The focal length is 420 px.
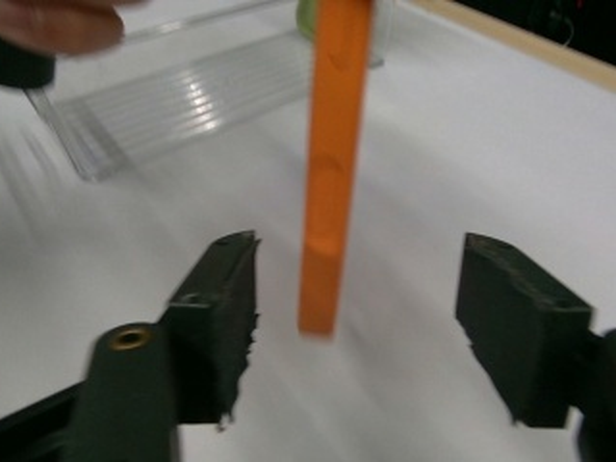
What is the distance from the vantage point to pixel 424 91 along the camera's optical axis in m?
0.32

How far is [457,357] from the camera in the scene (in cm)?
17.9

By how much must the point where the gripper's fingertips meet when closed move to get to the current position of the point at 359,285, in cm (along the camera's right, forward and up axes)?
(1.3, 9.1, -2.0)

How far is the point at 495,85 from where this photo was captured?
326mm

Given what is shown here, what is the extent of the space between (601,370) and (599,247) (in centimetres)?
19.1

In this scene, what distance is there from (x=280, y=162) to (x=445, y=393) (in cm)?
16.2

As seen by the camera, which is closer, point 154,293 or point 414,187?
point 154,293

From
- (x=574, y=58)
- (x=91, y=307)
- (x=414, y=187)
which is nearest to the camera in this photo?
(x=91, y=307)

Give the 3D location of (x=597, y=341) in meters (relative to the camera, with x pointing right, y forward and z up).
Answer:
(0.047, 0.067, -0.018)

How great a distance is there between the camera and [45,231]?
0.741 feet

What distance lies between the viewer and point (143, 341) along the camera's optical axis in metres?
0.06

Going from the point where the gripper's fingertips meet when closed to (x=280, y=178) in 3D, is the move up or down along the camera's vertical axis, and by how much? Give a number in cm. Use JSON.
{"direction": "up", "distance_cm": 3.8}

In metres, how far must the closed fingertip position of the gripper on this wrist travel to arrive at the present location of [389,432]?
0.09

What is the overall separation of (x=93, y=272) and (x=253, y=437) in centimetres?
11.5

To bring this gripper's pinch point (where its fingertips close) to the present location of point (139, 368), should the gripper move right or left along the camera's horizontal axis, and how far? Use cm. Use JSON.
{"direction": "left", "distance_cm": 3.5}

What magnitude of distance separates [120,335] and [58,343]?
0.480 ft

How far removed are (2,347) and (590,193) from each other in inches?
12.47

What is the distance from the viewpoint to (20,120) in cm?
29.3

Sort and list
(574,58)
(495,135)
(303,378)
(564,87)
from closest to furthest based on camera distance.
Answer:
(303,378), (495,135), (564,87), (574,58)

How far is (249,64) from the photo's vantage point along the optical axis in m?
0.34

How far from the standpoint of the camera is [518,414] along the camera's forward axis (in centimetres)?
7.6

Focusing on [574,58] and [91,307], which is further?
[574,58]

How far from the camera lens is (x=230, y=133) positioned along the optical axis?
28.3 centimetres

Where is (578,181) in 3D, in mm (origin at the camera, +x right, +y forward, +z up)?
(167, 253, 30)

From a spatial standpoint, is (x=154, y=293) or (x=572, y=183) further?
(x=572, y=183)

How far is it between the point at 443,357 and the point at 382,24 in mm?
290

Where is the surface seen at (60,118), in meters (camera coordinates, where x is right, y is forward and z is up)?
(-0.171, 0.291, 0.078)
